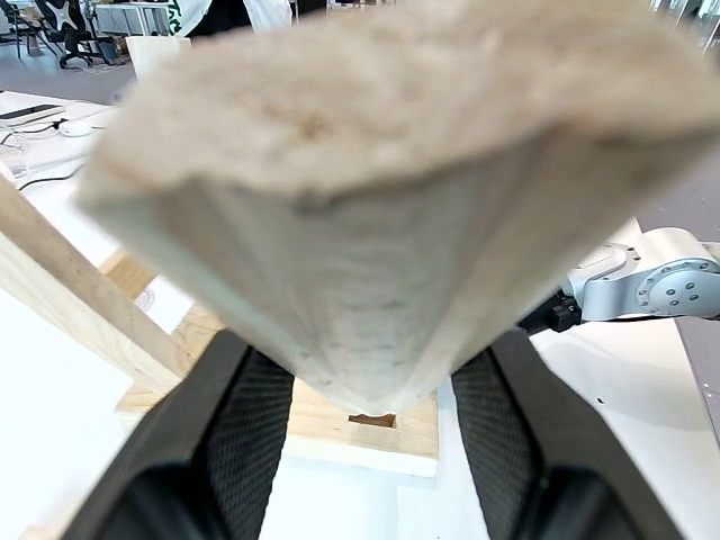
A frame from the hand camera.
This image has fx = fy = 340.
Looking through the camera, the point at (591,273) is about 25.6 cm away.
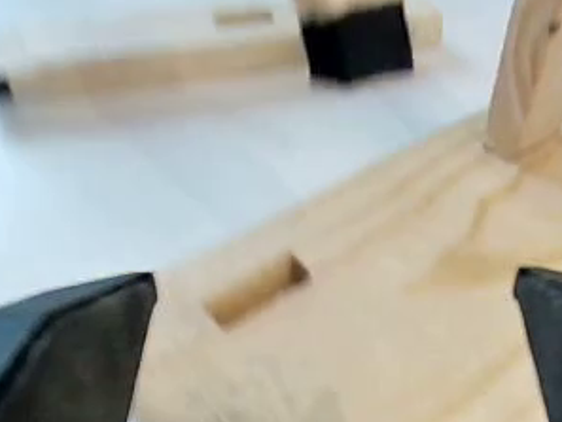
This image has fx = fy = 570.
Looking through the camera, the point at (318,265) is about 19.3 cm away.
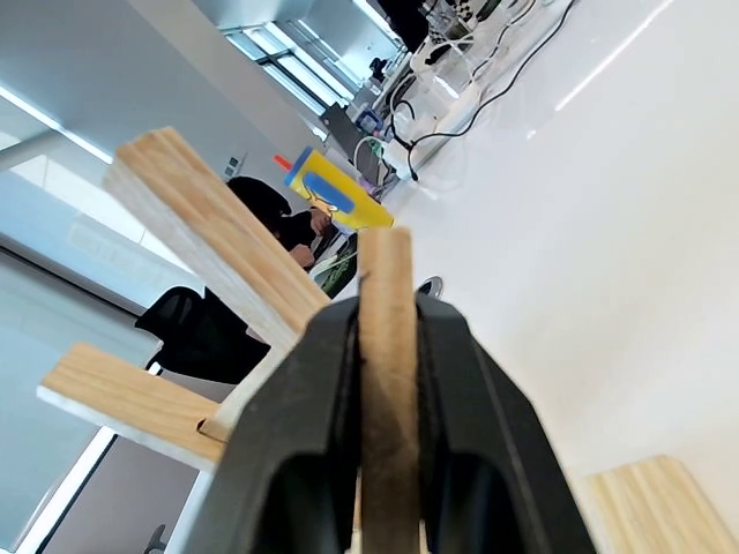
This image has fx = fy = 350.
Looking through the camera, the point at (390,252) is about 8.4 cm away.
